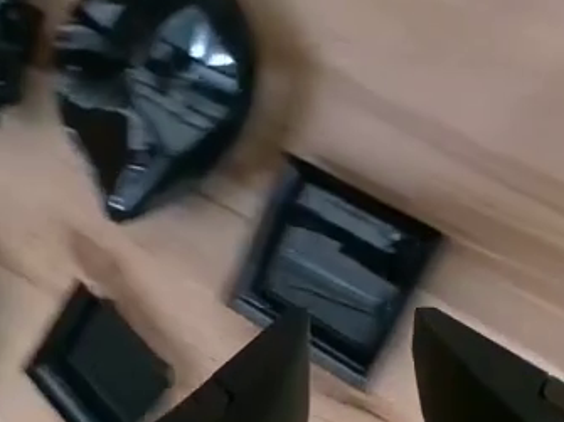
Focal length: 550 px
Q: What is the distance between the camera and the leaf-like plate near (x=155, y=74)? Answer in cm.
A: approximately 19 cm
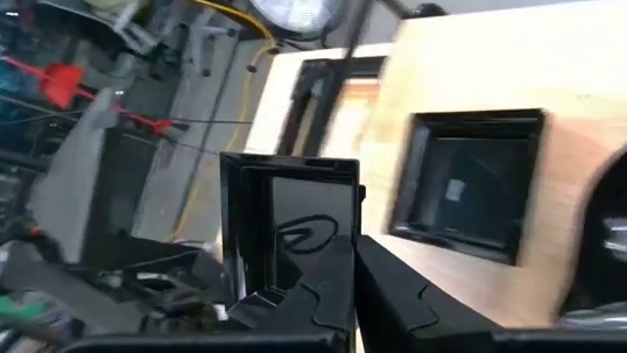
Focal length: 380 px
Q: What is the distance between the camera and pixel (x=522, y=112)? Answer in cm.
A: approximately 15 cm
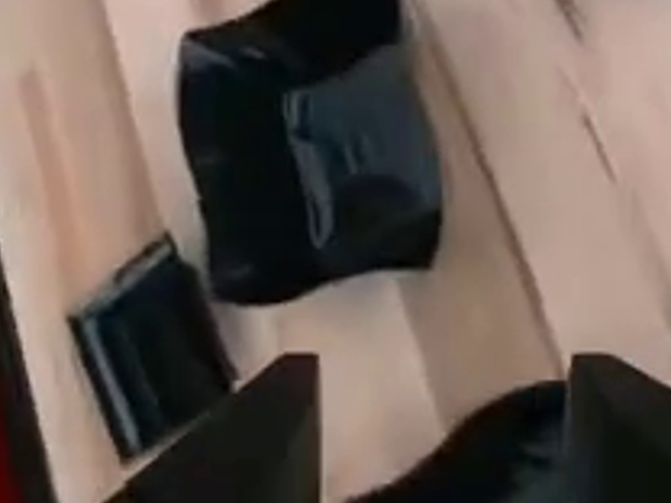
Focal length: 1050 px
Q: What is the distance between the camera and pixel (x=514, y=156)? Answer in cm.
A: approximately 30 cm
